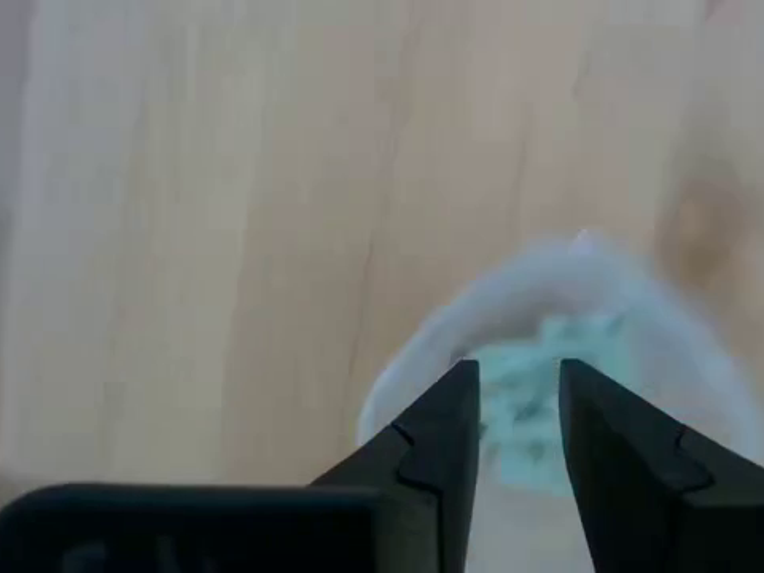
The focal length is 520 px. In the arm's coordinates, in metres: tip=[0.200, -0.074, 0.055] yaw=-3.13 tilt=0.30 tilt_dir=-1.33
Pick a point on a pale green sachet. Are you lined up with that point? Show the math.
Pale green sachet: at (569, 344)
Where the gripper would land: (499, 338)
Error right in the image: about 0.023 m
Error up in the image: about -0.001 m
Image right, in the arm's axes = (cos(yaw), sin(yaw)) = (cos(-3.13), sin(-3.13)) = (-1.000, -0.012)
Image up, in the arm's axes = (-sin(yaw), cos(yaw)) = (0.012, -1.000)
Move = error right * image right + error up * image up = 0.023 * (-1.000, -0.012) + (-0.001) * (0.012, -1.000) = (-0.023, 0.001) m
New position = tip + move = (0.200, -0.074) + (-0.023, 0.001) = (0.177, -0.073) m
Distance to move = sqrt((-0.023)^2 + 0.001^2) = 0.023 m
Lined up (within 0.02 m)? 0.023 >= 0.02, so no
